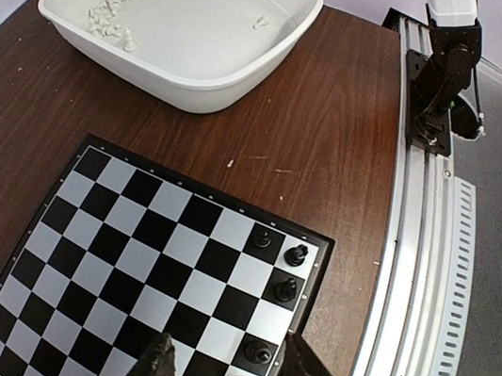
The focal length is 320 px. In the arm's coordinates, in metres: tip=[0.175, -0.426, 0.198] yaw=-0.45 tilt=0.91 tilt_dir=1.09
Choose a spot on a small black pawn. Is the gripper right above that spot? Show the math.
Small black pawn: at (295, 255)
Going straight down, the gripper lands at: (221, 342)
Offset right in the picture ≈ 0.062 m
Offset up in the picture ≈ 0.072 m
Picture right, in the arm's axes = (cos(yaw), sin(yaw)) = (cos(-0.45), sin(-0.45)) = (0.900, -0.435)
Picture up, in the arm's axes = (-sin(yaw), cos(yaw)) = (0.435, 0.900)
Move = offset right × picture right + offset up × picture up = 0.062 × (0.900, -0.435) + 0.072 × (0.435, 0.900) = (0.087, 0.038) m
Target = tip + move = (0.175, -0.426) + (0.087, 0.038) = (0.262, -0.388) m
Length of the move = √(0.087² + 0.038²) = 0.095 m
Lined up (within 0.02 m)? 0.095 ≥ 0.02, so no
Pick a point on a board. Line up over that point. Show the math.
Board: at (134, 253)
Going straight down, the gripper lands at: (221, 342)
Offset right in the picture ≈ -0.079 m
Offset up in the picture ≈ 0.075 m
Picture right, in the arm's axes = (cos(yaw), sin(yaw)) = (cos(-0.45), sin(-0.45)) = (0.900, -0.435)
Picture up, in the arm's axes = (-sin(yaw), cos(yaw)) = (0.435, 0.900)
Move = offset right × picture right + offset up × picture up = -0.079 × (0.900, -0.435) + 0.075 × (0.435, 0.900) = (-0.038, 0.102) m
Target = tip + move = (0.175, -0.426) + (-0.038, 0.102) = (0.137, -0.324) m
Length of the move = √((-0.038)² + 0.102²) = 0.109 m
Lined up before the move (within 0.02 m)? 0.109 ≥ 0.02, so no
